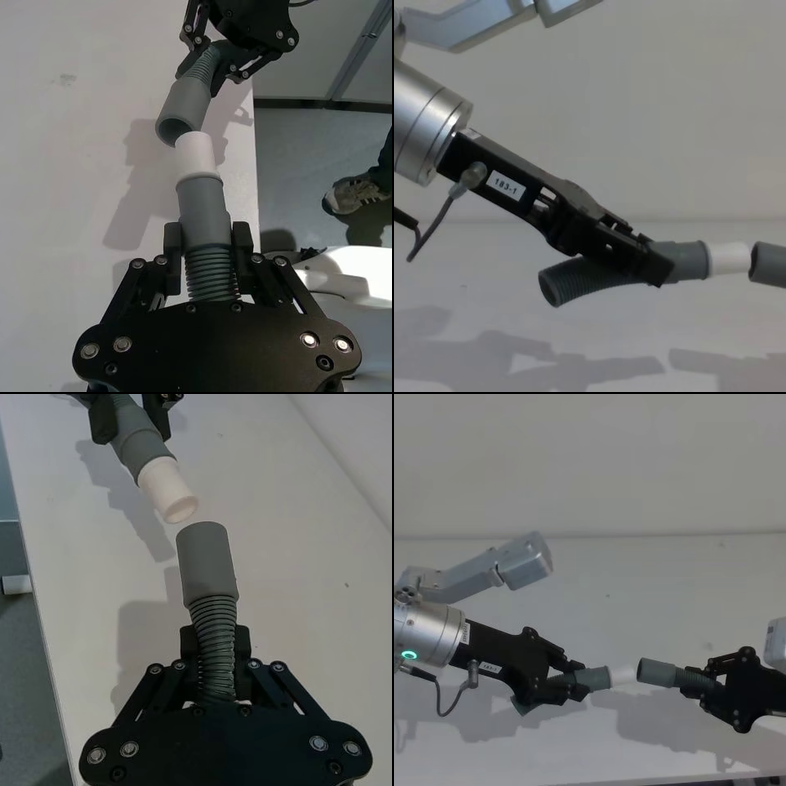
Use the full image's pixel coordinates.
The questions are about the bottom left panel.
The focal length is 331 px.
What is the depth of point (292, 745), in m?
0.106
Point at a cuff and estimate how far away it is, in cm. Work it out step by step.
Position in the image: (206, 557)
Edges: (179, 567), (231, 559)
Size in pixels = sqrt((231 - 179)^2 + (567 - 559)^2) = 53 px
Real size: about 2.7 cm
Depth = focal length * real size / size in pixels = 331 * 2.7 / 53 = 16.9 cm
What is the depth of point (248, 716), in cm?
11.4
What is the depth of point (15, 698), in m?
1.057
